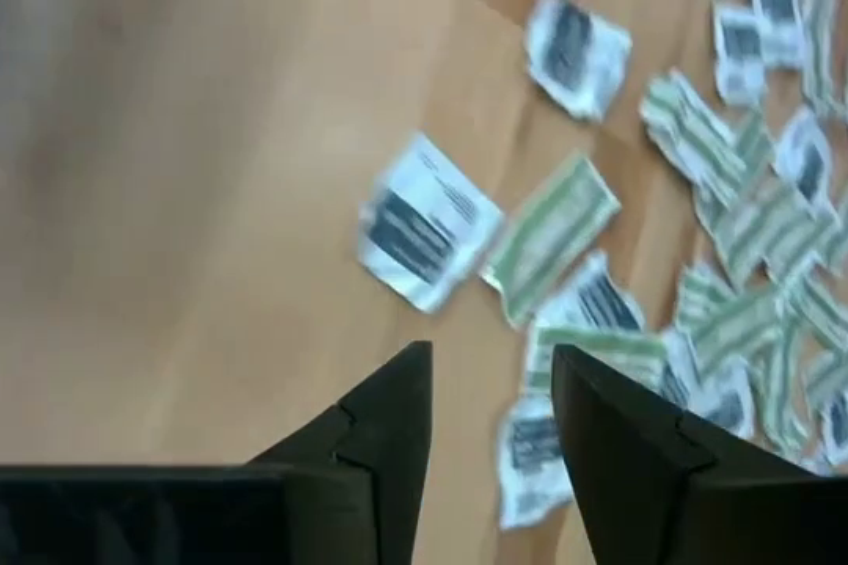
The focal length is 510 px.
Prompt: Pulling the green-and-white strip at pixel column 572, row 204 to centre it in the picture: is the trailing edge its left or right side?
Response: right

Prompt: To shove the green-and-white strip toward the middle of the image, which side of it do you press on, left or right?
Response: right

